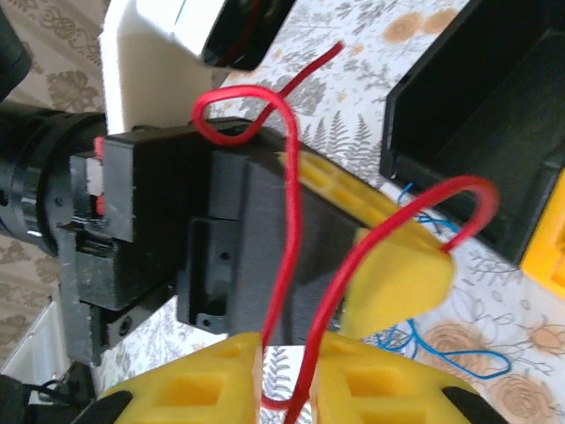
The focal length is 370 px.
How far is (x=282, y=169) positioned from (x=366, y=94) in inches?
12.27

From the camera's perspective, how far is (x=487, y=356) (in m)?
0.22

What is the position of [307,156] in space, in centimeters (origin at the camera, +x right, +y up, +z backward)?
(0.9, 1.9, -12.6)

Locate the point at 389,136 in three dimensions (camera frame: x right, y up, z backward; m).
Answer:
(0.077, 0.054, -0.263)

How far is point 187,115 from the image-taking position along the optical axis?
12.4 centimetres

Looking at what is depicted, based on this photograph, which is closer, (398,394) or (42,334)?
(398,394)

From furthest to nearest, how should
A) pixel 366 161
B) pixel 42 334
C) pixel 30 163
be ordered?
pixel 42 334 → pixel 366 161 → pixel 30 163

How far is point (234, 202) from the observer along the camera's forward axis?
0.347ft

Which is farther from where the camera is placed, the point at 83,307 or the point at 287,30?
the point at 287,30

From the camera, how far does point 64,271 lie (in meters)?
0.09

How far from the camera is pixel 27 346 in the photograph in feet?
2.06

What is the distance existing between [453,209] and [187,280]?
0.18 metres

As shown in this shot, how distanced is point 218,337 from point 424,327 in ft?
0.66

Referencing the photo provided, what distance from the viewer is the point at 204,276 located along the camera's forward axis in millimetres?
120

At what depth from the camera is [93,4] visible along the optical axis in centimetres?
51.4

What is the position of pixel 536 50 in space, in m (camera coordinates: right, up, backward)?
(0.195, 0.124, -0.279)

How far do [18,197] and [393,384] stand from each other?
0.13 meters

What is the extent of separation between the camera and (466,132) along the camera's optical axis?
0.942ft

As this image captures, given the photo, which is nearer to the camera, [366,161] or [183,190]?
[183,190]

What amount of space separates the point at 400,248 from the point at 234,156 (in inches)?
2.02

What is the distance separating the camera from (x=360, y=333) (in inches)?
4.03

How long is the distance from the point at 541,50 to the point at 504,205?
0.13 meters

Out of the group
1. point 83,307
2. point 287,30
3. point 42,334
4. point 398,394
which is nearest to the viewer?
point 398,394
